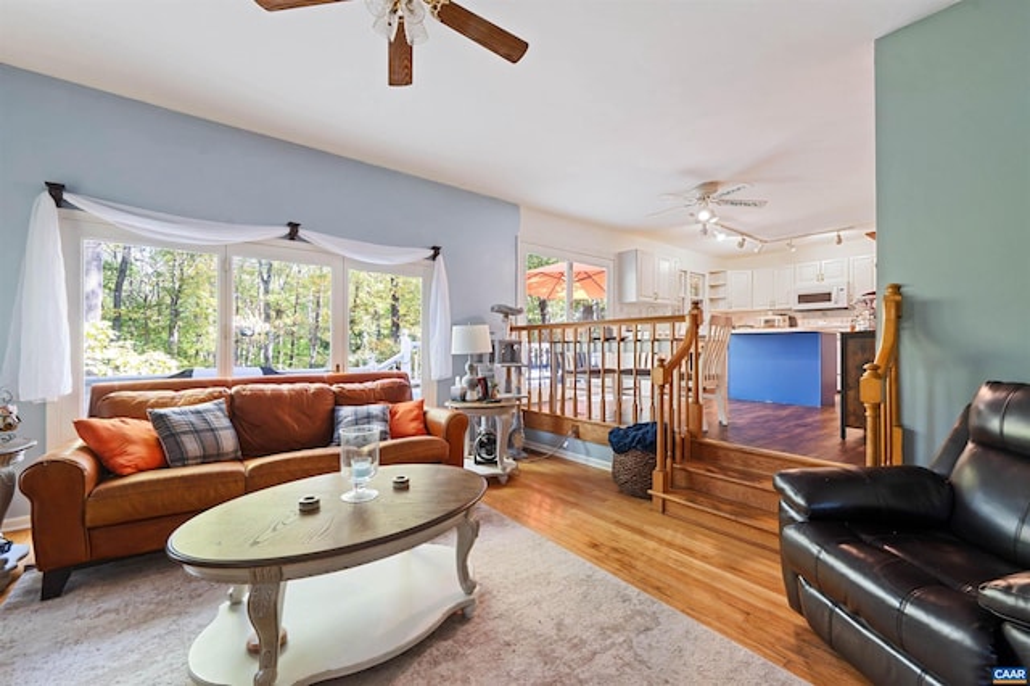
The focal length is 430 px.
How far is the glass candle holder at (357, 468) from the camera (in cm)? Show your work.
Opposite edges: (360, 425), (360, 503)
Real span ≈ 33.4 cm
Apparent span = 503 − 425 = 78 px
Depth = focal length × real span / apparent span = 430 × 33.4 / 78 = 184.1 cm
